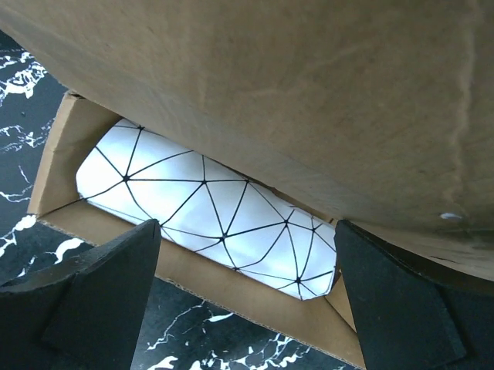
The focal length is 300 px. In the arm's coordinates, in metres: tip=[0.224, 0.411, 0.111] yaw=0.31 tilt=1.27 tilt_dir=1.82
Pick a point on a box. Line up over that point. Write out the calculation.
Box: pixel (78, 221)
Spot straight below the gripper: (238, 240)
Gap right in the image: about -0.090 m
Gap up in the image: about 0.009 m
Image right, in the arm's axes = (cos(yaw), sin(yaw)) = (cos(0.31), sin(0.31)) = (0.952, 0.305)
Image up, in the arm's axes = (-sin(yaw), cos(yaw)) = (-0.305, 0.952)
Move = gap right * image right + gap up * image up = -0.090 * (0.952, 0.305) + 0.009 * (-0.305, 0.952) = (-0.088, -0.019) m
New position = tip + move = (0.224, 0.411) + (-0.088, -0.019) = (0.136, 0.392) m
Length of the move = sqrt((-0.088)^2 + (-0.019)^2) = 0.090 m
Lined up before the move (within 0.02 m)? 0.090 >= 0.02, so no
